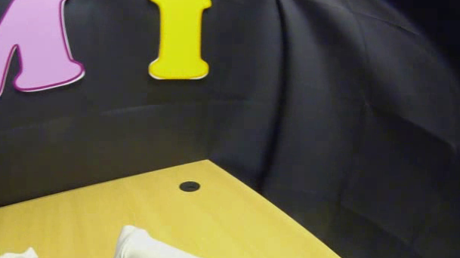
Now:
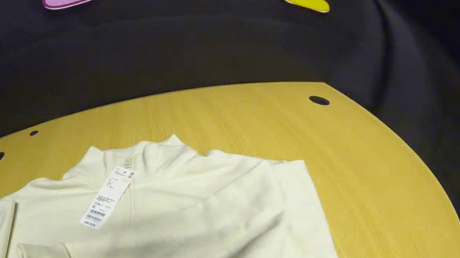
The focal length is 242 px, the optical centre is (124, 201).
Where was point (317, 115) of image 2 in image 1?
[178, 207]
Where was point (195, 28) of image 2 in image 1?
[61, 134]
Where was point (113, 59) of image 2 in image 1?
out of view
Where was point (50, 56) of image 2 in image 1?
out of view
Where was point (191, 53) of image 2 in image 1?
[61, 159]
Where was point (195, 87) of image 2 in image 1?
[70, 188]
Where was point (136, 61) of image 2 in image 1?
[12, 170]
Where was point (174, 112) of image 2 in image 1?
[43, 218]
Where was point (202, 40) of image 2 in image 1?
[69, 145]
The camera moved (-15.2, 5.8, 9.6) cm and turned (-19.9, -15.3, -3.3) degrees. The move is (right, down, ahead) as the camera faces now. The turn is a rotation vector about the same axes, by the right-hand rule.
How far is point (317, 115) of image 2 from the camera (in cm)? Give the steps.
In image 1: (178, 207)
Lens distortion: too large to triangulate
Estimated depth ~ 37.9 cm
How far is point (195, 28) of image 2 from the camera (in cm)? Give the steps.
In image 1: (61, 134)
Lens distortion: too large to triangulate
Estimated depth ~ 37.7 cm
